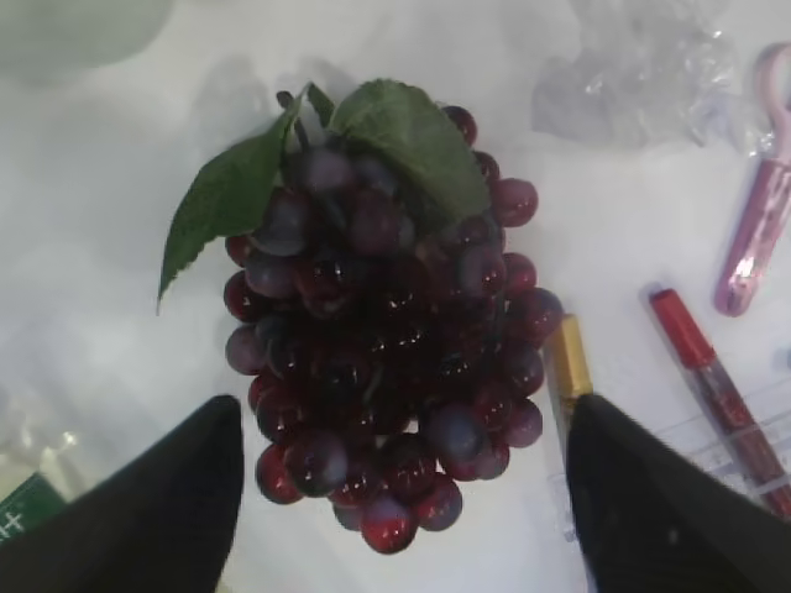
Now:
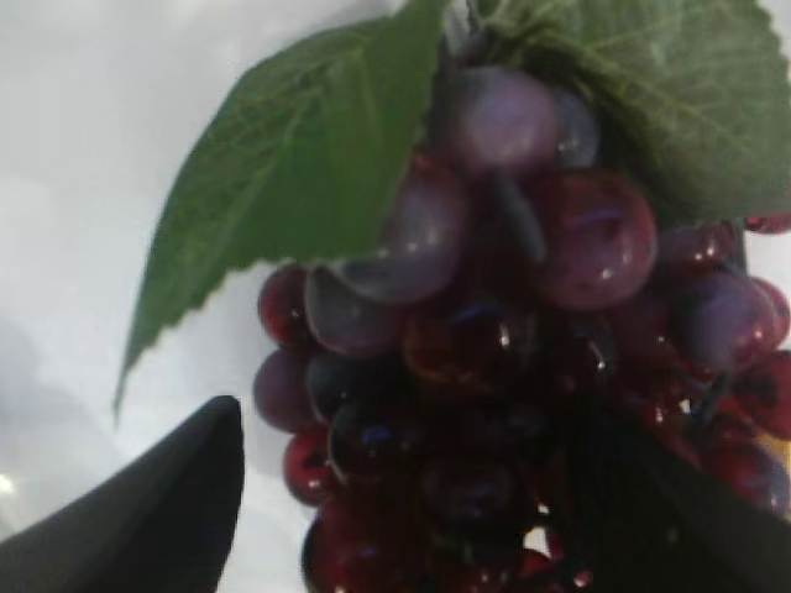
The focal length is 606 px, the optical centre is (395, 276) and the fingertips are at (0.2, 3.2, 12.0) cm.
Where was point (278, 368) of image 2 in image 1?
[240, 333]
